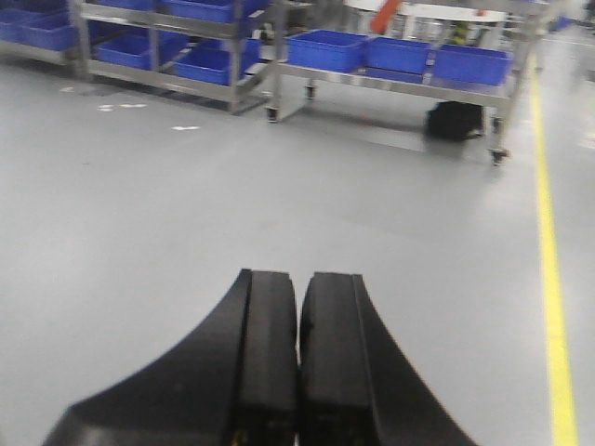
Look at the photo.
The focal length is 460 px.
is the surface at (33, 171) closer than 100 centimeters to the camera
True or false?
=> False.
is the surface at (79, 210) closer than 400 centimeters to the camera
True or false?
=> True.
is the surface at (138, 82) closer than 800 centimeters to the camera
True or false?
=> True.
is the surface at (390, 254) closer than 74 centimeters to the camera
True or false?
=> False.
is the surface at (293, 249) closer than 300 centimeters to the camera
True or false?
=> True.
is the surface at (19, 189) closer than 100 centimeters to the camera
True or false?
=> False.
